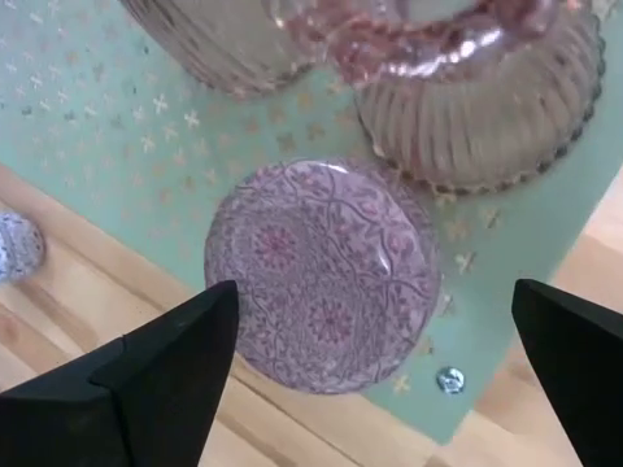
Prompt: what correction lines the end effector up with the round patterned tin seen at [321, 241]? horizontal and vertical
Response: Left by 2 centimetres, then up by 2 centimetres

